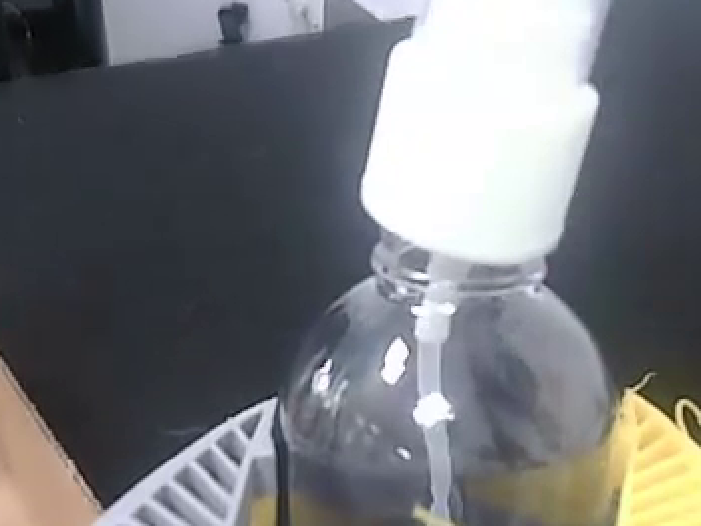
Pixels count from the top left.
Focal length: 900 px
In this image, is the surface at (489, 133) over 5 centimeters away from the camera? Yes.
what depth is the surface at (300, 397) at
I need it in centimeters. 11.2 centimeters.
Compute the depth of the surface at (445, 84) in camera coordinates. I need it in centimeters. 9.2 centimeters.
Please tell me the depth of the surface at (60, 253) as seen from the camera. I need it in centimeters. 39.7 centimeters.
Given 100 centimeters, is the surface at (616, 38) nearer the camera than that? Yes.
